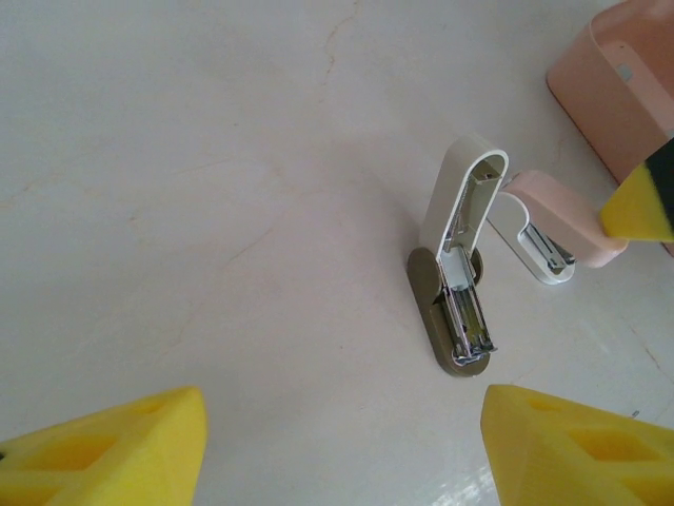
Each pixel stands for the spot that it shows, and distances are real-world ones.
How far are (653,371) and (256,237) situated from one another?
24.2 cm

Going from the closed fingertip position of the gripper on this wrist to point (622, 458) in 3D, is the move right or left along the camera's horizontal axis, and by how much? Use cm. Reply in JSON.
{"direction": "right", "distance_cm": 4.6}

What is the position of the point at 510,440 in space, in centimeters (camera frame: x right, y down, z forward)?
(3.3, 3.6, 7.9)

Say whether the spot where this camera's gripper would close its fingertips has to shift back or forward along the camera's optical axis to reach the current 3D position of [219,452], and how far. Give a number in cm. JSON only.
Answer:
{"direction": "forward", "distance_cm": 6.8}

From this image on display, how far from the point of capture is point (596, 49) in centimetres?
25.0

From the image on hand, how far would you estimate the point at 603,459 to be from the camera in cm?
7.0

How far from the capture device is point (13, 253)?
0.530 ft

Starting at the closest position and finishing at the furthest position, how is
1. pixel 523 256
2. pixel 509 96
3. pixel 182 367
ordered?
pixel 182 367, pixel 523 256, pixel 509 96

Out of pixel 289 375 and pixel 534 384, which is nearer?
pixel 289 375

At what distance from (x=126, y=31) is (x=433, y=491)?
264 millimetres

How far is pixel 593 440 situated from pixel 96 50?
0.243 metres

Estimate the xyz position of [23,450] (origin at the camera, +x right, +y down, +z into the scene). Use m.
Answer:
(-0.050, 0.031, 0.065)

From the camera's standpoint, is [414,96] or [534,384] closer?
[534,384]

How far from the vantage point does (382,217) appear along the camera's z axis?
218 millimetres

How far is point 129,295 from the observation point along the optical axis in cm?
17.0

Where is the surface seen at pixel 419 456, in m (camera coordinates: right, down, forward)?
(0.037, 0.092, 0.185)

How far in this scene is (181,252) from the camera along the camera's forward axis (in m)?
0.181

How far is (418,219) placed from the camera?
0.735 ft

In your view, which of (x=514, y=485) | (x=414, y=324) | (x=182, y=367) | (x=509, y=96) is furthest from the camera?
(x=509, y=96)

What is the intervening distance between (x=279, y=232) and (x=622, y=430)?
0.155 meters

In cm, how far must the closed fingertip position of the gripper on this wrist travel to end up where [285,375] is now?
9.0

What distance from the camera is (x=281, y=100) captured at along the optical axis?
221 mm

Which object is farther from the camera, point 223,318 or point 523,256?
point 523,256

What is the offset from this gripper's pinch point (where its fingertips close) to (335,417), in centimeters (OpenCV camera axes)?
(-0.3, 3.7, 8.6)

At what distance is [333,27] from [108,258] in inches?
7.22

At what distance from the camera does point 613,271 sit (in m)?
0.257

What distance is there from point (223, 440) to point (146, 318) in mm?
58
